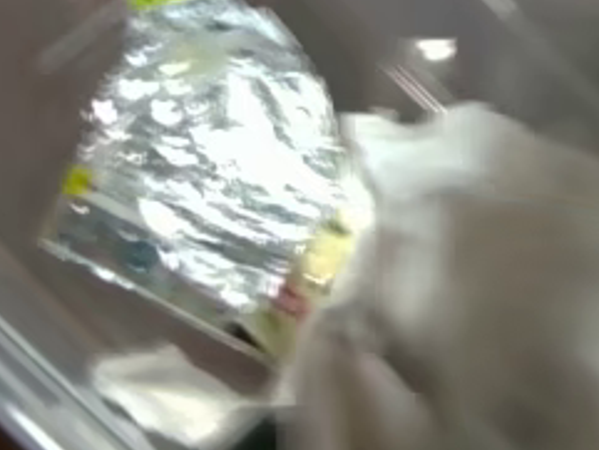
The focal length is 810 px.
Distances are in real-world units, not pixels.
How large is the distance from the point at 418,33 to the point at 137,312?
0.351 feet

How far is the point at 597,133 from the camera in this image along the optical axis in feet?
0.616

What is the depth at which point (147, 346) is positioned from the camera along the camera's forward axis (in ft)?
0.746

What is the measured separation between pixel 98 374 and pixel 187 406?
0.086 ft

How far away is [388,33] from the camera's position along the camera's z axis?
0.237 meters

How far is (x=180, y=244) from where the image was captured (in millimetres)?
217

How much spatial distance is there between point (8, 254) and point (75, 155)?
0.101ft

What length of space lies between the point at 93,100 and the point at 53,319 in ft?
0.198

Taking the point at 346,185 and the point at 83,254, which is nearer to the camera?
the point at 346,185

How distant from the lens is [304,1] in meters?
0.248

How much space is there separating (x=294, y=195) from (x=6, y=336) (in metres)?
0.083

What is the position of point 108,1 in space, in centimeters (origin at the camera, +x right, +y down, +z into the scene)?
(-5.4, -6.5, 24.5)

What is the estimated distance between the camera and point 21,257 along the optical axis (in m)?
0.230

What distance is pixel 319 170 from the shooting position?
20.6 centimetres

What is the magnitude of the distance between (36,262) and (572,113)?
5.70 inches

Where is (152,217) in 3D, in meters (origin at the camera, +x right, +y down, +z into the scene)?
(-0.036, -0.002, 0.219)

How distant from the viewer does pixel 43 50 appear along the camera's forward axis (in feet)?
0.789

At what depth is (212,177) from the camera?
21.2 cm

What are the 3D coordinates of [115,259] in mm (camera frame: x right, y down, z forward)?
(-46, 9, 225)
